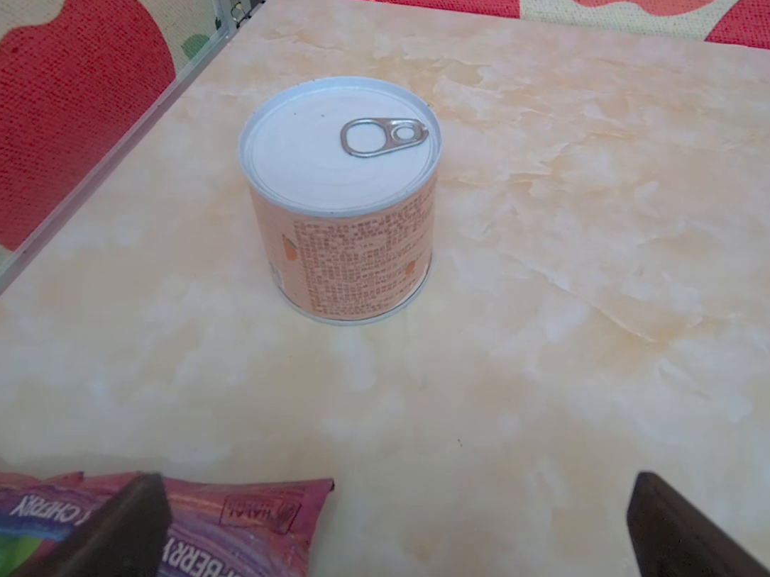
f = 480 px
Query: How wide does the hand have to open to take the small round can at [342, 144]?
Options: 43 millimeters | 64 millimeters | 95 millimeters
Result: 64 millimeters
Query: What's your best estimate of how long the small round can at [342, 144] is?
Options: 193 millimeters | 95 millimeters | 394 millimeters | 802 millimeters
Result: 95 millimeters
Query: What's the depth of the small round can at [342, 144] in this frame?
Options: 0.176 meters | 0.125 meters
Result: 0.176 meters
